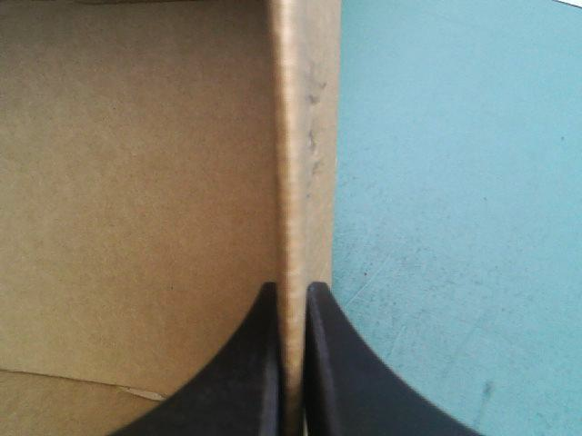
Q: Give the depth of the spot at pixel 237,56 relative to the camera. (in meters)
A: 0.172 m.
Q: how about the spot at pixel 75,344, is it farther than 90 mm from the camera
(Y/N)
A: Y.
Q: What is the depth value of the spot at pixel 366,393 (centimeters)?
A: 7.1 cm.
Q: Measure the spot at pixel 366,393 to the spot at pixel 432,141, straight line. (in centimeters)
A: 34.9 cm.
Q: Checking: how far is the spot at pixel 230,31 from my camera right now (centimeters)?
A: 17.1 cm.
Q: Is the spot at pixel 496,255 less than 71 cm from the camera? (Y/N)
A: Y.
